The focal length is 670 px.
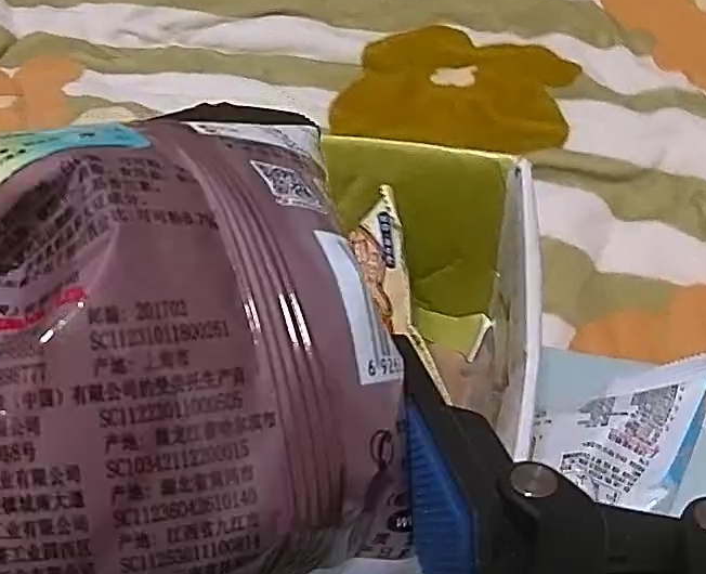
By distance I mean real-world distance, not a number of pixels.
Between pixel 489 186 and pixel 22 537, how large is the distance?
23.7 centimetres

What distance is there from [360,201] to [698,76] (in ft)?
1.983

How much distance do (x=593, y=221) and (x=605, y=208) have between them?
2.5 centimetres

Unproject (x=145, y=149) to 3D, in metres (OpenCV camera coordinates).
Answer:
(-0.030, -0.020, 0.090)

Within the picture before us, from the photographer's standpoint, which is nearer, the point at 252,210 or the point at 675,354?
the point at 252,210

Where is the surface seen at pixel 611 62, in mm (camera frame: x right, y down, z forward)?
(314, -243, 705)

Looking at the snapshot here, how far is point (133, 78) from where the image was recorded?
0.807 m

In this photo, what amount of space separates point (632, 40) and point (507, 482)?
775mm

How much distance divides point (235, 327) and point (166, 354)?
0.41 inches

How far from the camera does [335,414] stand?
0.092m

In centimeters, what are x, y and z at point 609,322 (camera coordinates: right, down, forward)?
(23.1, 3.8, 56.6)

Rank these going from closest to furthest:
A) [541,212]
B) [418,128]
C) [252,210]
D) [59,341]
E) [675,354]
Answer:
[59,341] → [252,210] → [675,354] → [541,212] → [418,128]

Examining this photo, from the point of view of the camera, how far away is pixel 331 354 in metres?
0.093

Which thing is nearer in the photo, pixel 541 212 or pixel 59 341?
pixel 59 341

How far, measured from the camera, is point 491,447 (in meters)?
0.095

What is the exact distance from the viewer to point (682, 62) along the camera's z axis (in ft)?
2.275

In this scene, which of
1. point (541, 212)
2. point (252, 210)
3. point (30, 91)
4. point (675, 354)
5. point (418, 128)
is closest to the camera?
point (252, 210)

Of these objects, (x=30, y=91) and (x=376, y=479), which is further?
(x=30, y=91)

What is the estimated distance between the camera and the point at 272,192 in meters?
0.100

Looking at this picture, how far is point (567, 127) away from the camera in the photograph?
0.653 meters

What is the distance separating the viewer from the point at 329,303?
9.6cm

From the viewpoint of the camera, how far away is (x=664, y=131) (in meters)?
0.643

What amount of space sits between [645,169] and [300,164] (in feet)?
2.021
